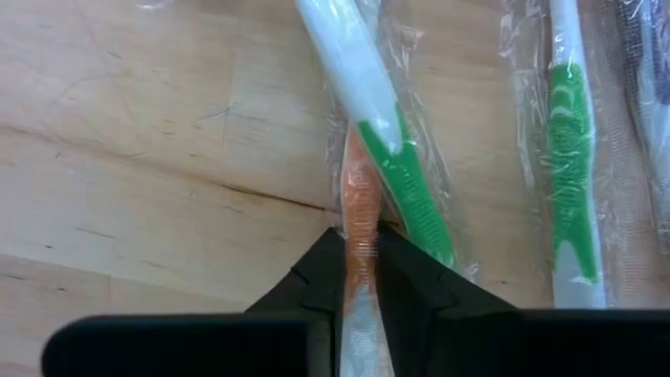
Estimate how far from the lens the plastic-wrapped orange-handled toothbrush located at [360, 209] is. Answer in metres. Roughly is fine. 0.10 m.
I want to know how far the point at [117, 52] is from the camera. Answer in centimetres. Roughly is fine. 10 cm.
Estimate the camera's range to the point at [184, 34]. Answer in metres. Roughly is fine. 0.09 m.
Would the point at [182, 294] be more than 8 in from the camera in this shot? No.
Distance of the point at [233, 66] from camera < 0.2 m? Yes.
